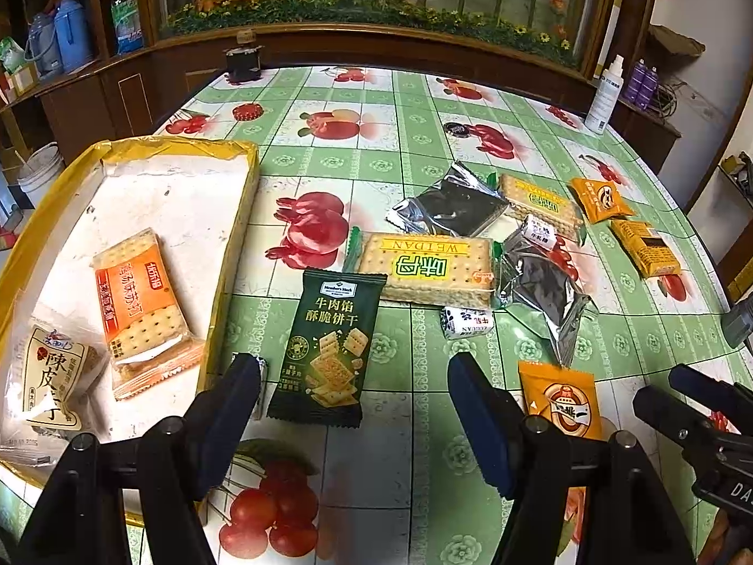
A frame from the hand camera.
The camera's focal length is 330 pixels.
Q: Would a person facing the camera need to reach to their right to get the orange cracker pack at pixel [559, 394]?
A: No
Q: Always grabbing the leftmost remaining item in view, which of the orange cracker pack or the dark green cracker packet at pixel [322, 370] gets picked second?
A: The orange cracker pack
